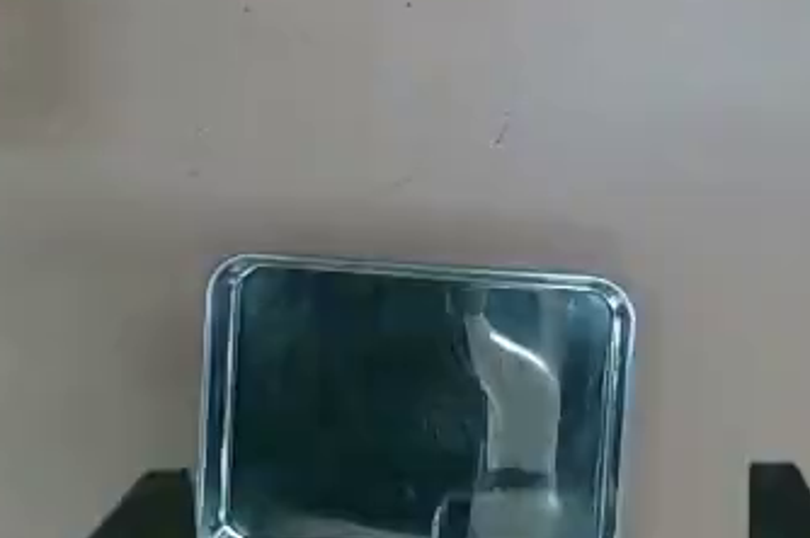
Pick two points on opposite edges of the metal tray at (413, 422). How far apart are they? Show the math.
Real size ≈ 26.3 cm
Edges: (203, 408), (622, 441)
Size in pixels = √((622 - 203)² + (441 - 408)²) = 420 px
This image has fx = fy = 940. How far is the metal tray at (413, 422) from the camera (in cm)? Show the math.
Depth = focal length × real size / size in pixels = 940 × 26.3 / 420 = 58.9 cm
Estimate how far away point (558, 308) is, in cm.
58.3
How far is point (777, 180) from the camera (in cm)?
58.5
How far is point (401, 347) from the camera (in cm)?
58.5
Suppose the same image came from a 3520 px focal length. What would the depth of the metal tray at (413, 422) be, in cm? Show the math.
Depth = focal length × real size / size in pixels = 3520 × 26.3 / 420 = 220.4 cm
